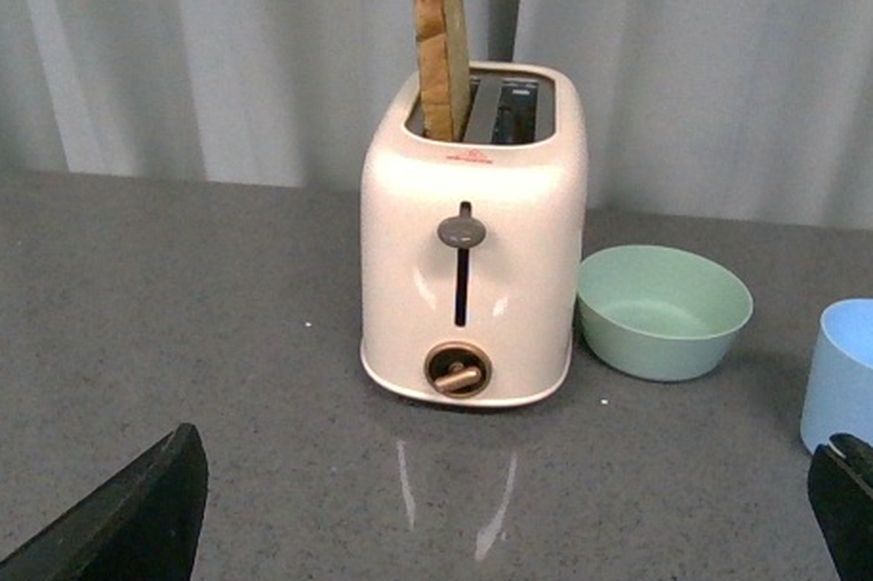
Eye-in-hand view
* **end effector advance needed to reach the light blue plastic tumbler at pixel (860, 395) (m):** 0.247
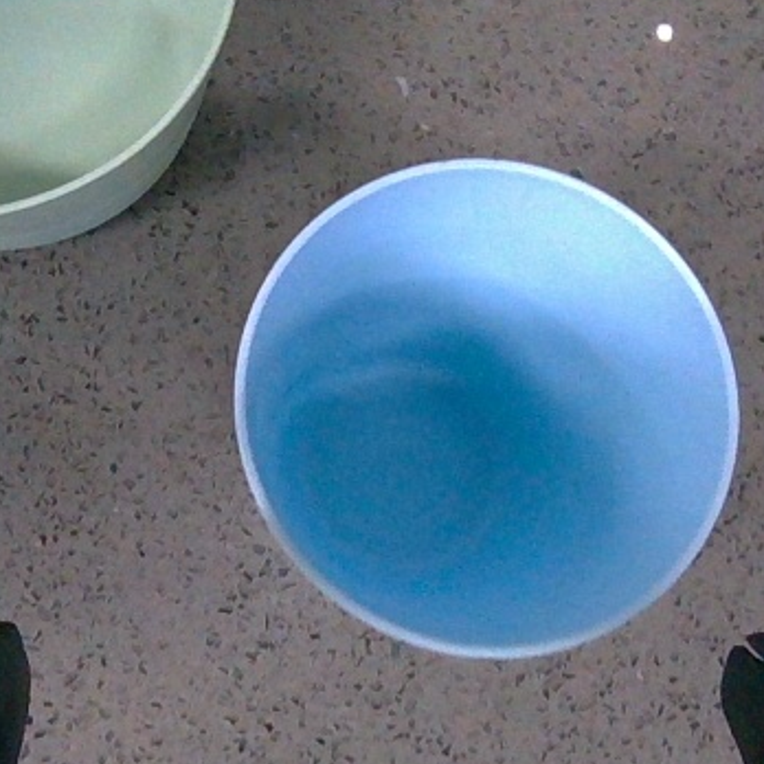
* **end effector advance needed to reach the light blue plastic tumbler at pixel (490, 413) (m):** 0.114
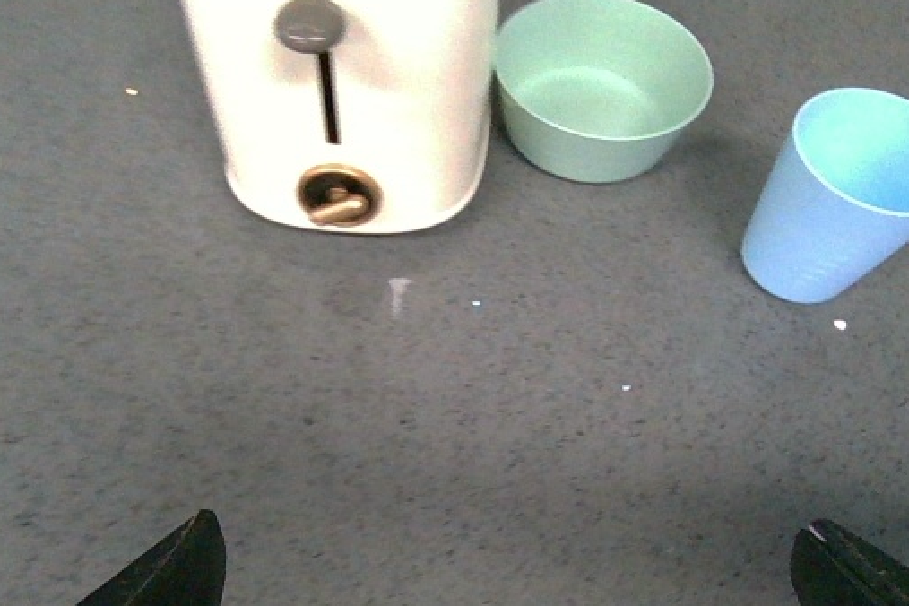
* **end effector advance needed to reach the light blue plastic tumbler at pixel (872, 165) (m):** 0.279
